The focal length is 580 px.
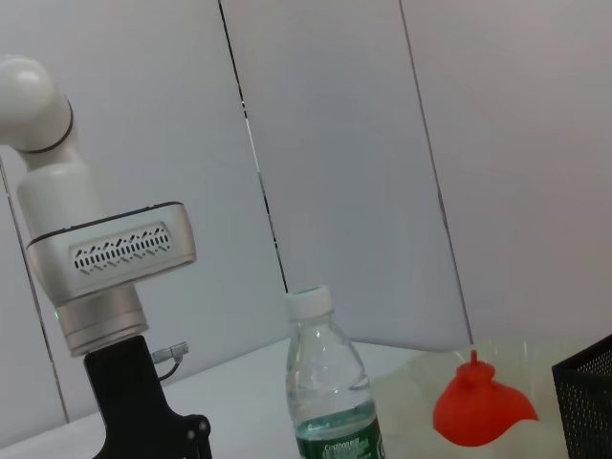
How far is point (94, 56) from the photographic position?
2.938 ft

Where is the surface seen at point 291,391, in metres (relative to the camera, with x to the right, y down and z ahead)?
(-0.015, 0.111, 0.401)

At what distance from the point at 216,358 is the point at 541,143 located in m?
0.624

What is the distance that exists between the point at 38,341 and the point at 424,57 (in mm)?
649

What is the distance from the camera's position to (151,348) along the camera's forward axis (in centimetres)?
91.3

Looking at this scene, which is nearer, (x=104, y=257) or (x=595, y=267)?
(x=104, y=257)

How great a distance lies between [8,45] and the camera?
0.830 meters

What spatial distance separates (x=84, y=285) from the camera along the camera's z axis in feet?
1.196

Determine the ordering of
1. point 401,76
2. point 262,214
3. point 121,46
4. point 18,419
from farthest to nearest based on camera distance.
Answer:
point 262,214, point 121,46, point 18,419, point 401,76

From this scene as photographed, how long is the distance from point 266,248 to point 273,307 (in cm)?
10.7

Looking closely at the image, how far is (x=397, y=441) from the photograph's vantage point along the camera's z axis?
17.83 inches

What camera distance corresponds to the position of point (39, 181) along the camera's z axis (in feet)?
1.283

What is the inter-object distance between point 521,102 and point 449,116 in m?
0.094

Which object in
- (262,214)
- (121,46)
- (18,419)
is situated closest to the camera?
(18,419)

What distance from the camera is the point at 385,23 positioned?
72.1 centimetres

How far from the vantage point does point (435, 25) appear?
2.177 feet

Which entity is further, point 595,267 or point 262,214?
point 262,214

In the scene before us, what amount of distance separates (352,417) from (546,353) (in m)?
0.256

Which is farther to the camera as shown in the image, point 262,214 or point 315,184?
point 262,214

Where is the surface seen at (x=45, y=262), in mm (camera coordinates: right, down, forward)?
(-166, 20, 364)

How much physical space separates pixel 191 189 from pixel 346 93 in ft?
1.052

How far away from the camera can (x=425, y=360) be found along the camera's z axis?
58.9 cm

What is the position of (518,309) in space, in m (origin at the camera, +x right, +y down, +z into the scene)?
(0.235, 0.089, 0.663)
